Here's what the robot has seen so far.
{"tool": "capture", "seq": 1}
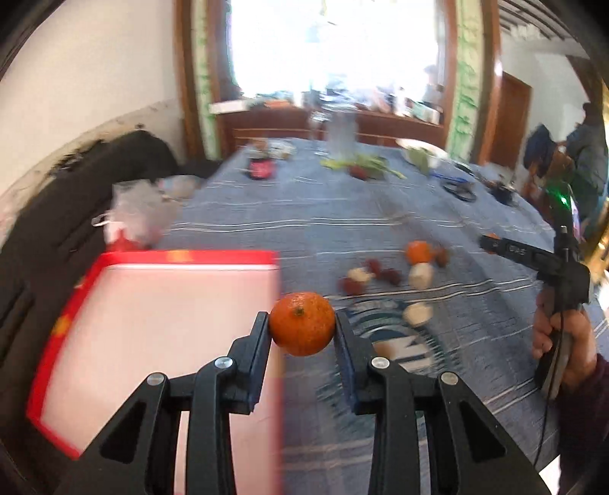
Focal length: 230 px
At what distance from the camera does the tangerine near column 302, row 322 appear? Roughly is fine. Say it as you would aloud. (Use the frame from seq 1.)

Ten centimetres

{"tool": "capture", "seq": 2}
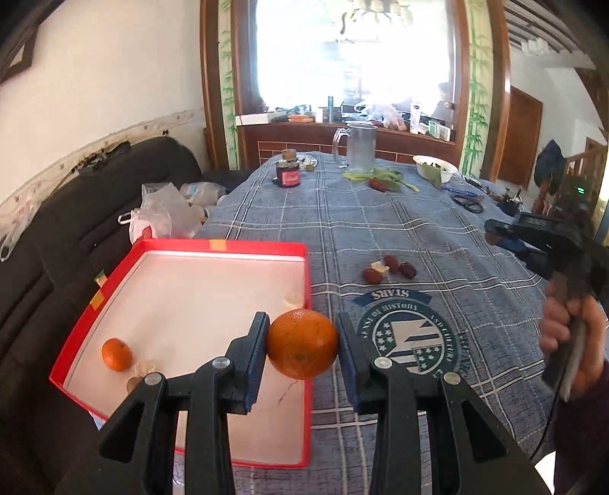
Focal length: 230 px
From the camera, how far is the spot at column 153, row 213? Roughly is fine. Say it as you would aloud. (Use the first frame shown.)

Sixty-five centimetres

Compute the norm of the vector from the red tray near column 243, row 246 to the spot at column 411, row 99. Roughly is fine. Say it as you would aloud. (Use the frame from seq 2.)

One hundred twenty-three centimetres

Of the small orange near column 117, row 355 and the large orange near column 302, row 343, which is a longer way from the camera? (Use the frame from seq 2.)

The small orange

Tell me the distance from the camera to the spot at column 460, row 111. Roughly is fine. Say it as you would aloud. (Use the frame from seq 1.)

Eighty-five centimetres

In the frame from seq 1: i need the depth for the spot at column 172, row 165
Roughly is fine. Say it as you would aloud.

One hundred thirteen centimetres

